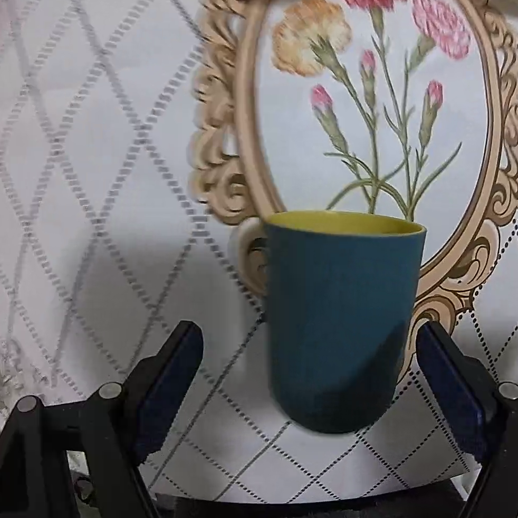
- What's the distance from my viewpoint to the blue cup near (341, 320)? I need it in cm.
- ~12cm
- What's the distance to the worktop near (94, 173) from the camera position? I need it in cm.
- ~17cm
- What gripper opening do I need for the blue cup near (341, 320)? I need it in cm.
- ~6cm
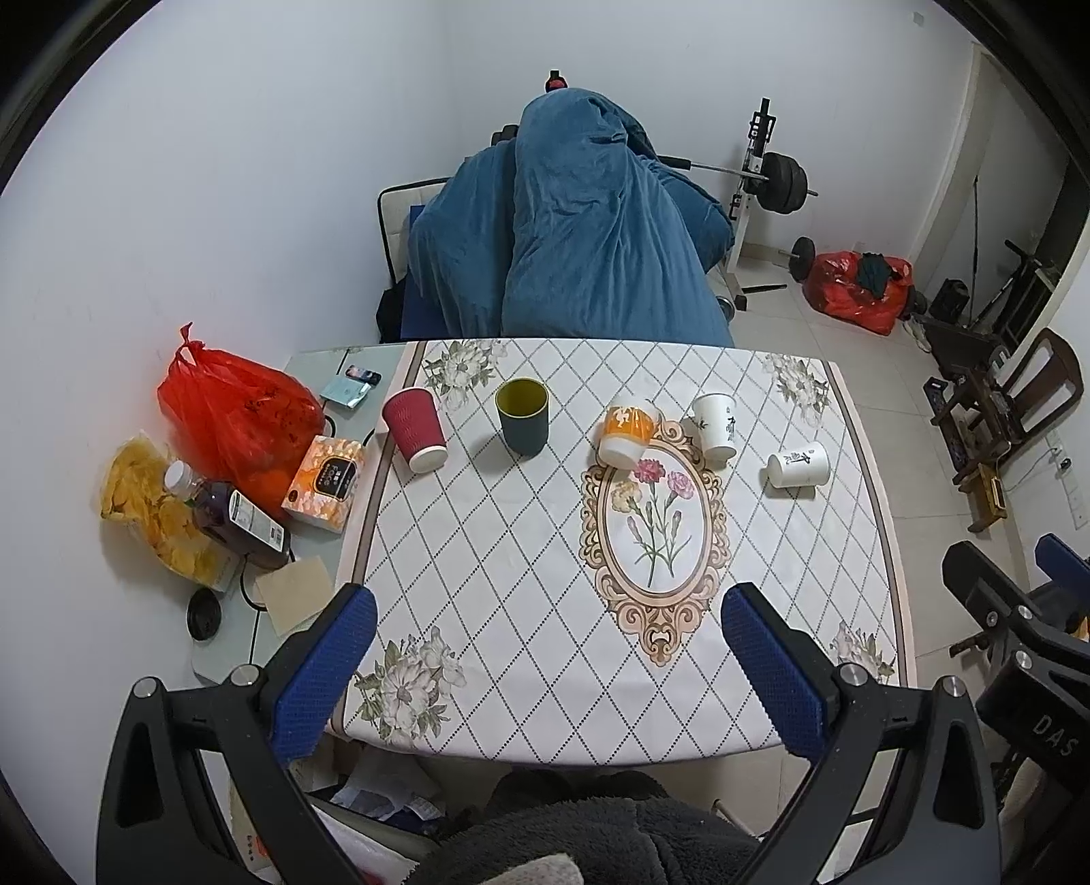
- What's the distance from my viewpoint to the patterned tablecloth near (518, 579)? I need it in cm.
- ~53cm
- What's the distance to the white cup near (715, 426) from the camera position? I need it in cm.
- ~58cm
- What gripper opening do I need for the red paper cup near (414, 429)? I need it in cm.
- ~7cm
